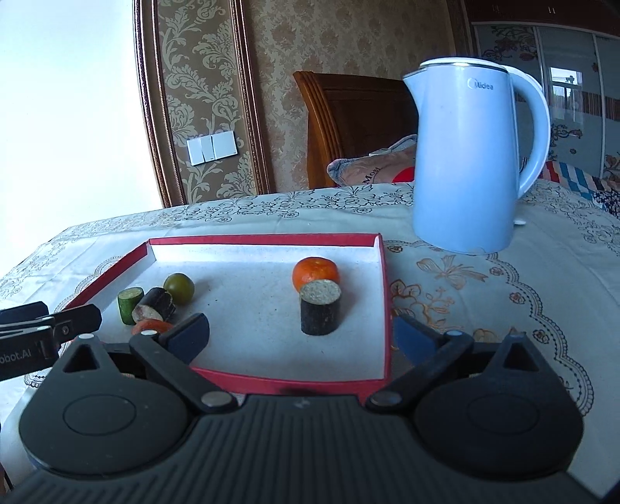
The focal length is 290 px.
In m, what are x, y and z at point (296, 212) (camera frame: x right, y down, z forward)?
(-0.008, -0.054, 0.481)

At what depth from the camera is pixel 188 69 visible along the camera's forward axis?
774 mm

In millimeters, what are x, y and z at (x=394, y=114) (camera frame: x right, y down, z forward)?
(505, -704, 1393)

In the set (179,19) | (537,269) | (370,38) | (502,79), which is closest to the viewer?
(502,79)

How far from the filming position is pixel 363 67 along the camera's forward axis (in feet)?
4.28

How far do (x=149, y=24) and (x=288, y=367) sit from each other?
3.344ft

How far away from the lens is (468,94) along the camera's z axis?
0.24m

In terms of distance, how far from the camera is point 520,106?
88.94 inches

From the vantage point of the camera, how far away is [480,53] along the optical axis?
230.4 cm

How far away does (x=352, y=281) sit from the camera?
284 millimetres

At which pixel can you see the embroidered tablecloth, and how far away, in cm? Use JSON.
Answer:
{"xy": [484, 279], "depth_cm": 25.2}

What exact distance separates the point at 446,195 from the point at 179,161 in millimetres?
822

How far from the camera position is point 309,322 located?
21.8 centimetres

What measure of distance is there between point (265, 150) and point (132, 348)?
1.07m

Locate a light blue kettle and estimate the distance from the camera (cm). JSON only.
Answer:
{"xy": [473, 155], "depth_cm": 26.7}

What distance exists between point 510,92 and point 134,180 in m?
0.97

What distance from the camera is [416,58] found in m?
1.57

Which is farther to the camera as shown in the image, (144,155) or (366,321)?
(144,155)

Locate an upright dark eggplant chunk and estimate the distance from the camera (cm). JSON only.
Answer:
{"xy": [321, 308], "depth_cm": 20.9}

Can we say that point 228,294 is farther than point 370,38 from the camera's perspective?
No
